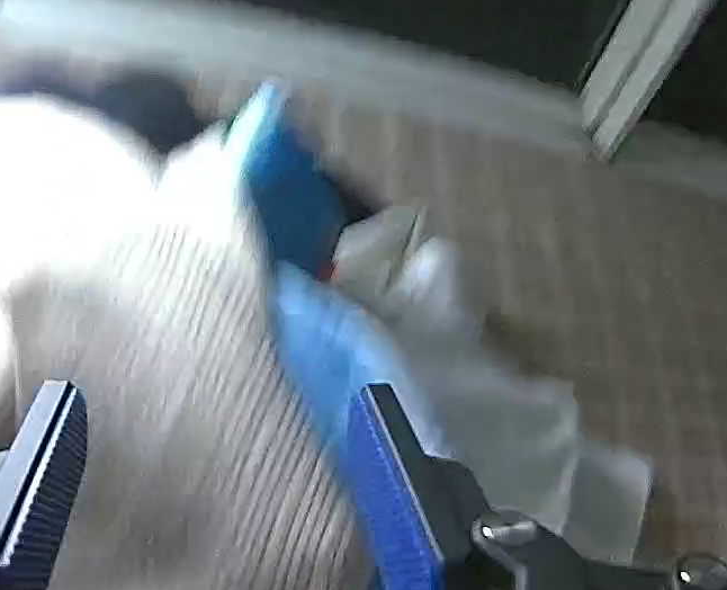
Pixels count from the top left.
Is point <538, 331> more remote from the camera than point <384, 96>? Nope
Give the depth of point <574, 134> relative to the camera. A rough figure will do. The camera is 67 centimeters from point <574, 134>.
Point <329, 11> is how far from the camera? A rough figure will do. It's roughly 59 centimeters from the lens.
